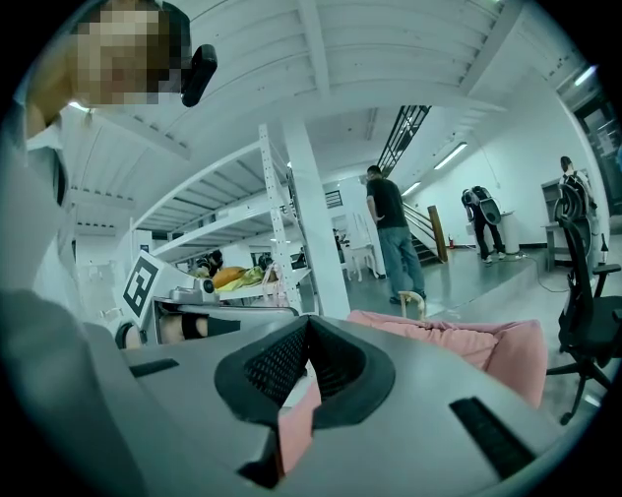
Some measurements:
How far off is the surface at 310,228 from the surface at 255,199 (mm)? 765 mm
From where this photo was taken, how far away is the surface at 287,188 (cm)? 134 cm or so.
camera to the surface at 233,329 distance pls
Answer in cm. Estimated at 10 cm.
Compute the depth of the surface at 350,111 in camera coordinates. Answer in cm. The surface at 350,111 sits about 131 cm away.
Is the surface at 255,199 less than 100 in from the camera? Yes
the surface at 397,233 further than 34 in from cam Yes
